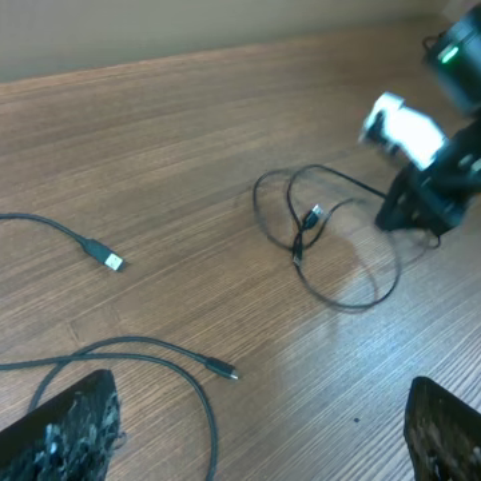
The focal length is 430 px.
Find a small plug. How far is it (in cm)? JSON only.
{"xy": [96, 249], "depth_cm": 39.3}
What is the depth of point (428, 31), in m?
0.886
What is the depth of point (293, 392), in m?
0.394
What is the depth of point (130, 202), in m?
0.440
